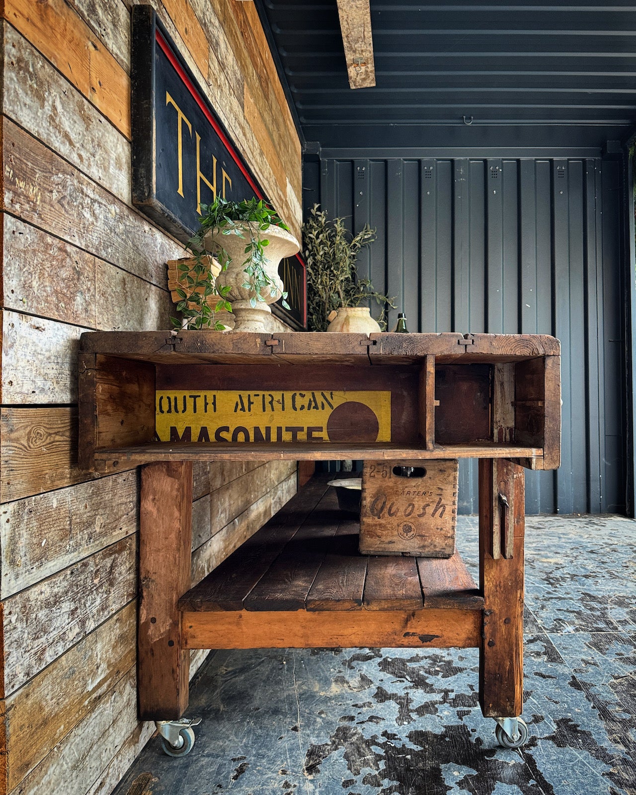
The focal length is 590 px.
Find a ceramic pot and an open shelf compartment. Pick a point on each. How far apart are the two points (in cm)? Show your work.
Ceramic pot: at (240, 278), depth ≈ 128.5 cm
Open shelf compartment: at (310, 419), depth ≈ 138.2 cm
Gap across the image ≈ 34.8 cm
Depth gap = 138.2 − 128.5 = 9.7 cm
Straight-line distance = √(gap across the image² + depth gap²) = √(34.8² + 9.7²) = 36.1 cm
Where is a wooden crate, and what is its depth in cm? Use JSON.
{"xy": [409, 508], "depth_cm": 159.8}
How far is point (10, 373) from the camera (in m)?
0.970
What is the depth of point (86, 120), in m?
1.135
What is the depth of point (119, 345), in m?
1.140
